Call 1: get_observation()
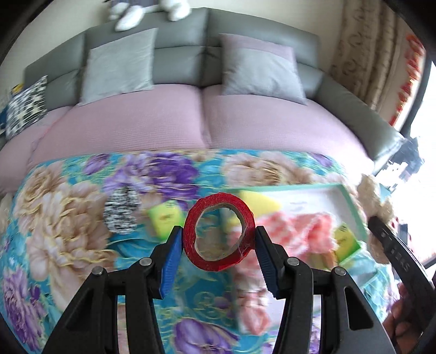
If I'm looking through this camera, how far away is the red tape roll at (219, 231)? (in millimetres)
approx. 264 mm

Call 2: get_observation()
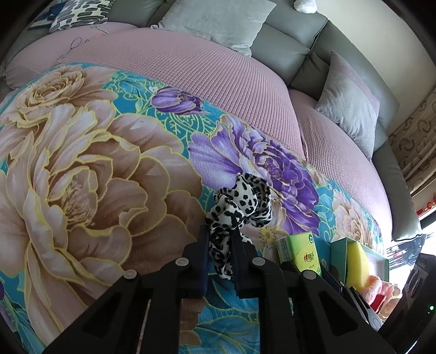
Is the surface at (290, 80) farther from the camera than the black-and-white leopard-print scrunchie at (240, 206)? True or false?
true

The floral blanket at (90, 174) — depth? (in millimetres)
approx. 119 mm

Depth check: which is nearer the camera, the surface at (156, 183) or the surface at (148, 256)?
the surface at (148, 256)

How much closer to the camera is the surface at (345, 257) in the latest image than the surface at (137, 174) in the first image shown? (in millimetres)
155 mm

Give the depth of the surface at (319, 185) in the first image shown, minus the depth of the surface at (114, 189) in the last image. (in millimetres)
185 mm

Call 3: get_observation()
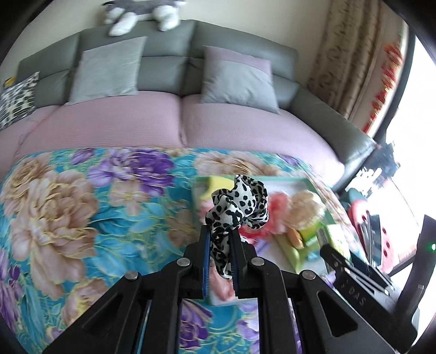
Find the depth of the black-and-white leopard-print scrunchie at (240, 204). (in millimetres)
approx. 124 mm

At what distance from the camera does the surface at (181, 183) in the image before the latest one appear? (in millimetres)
approx. 155 mm

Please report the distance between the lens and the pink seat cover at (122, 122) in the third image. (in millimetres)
approx. 453 mm

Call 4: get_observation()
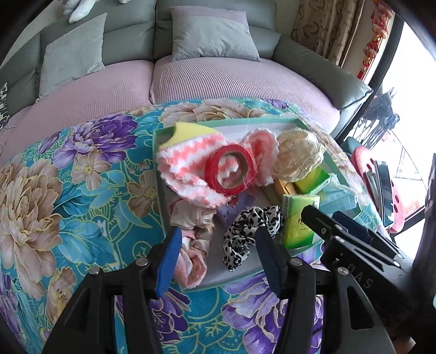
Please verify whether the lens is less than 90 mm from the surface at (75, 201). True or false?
false

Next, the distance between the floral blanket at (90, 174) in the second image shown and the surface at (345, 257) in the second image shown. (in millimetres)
approx. 309 mm

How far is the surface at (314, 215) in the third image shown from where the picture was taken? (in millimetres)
approx. 221 mm

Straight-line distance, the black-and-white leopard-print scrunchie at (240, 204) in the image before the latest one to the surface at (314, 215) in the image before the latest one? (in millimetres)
approx. 165 mm

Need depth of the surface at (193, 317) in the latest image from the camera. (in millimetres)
approx. 144 mm

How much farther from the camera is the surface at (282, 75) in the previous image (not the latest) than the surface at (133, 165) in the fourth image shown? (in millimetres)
677 mm

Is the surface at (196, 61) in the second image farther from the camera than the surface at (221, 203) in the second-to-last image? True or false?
true

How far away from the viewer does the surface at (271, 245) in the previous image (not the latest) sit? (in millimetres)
approx. 272 mm

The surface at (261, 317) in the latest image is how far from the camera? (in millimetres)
approx. 149 mm

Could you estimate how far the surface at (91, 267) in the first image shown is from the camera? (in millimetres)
approx. 192 mm

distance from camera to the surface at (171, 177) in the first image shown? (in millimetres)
approx. 321 mm

